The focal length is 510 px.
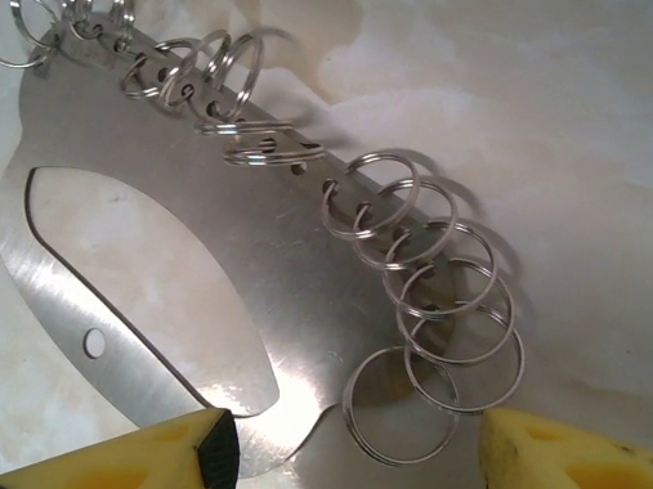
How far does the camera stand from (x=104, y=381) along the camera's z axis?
0.448ft

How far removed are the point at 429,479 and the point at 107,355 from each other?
0.089 meters

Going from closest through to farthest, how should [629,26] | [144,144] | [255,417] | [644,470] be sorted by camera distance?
[644,470], [629,26], [255,417], [144,144]

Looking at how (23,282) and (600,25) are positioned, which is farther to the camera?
(23,282)

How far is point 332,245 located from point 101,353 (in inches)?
2.82

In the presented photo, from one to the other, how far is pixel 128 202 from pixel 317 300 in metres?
0.063

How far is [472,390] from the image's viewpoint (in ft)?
0.330

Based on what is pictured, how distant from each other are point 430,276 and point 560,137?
39 mm

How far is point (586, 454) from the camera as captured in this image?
70mm

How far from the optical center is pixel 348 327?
112mm

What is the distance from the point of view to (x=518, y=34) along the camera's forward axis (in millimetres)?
105

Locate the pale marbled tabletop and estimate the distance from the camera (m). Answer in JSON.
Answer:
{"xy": [625, 121], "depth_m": 0.095}

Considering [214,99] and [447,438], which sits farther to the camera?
[214,99]

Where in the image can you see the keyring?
(357, 234)

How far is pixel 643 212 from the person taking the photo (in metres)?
0.092

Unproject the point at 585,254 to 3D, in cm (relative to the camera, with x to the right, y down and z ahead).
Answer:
(5.0, 0.2, 9.5)

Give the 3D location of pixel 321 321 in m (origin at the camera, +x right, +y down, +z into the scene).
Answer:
(-0.001, 0.017, 0.115)

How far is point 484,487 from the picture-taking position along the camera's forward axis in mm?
96

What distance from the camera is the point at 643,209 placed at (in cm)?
9.2
